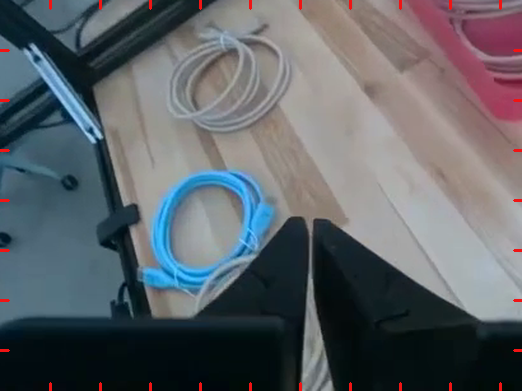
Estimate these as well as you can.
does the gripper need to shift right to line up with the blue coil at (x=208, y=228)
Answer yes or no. No
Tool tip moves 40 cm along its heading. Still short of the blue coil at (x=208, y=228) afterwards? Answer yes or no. No
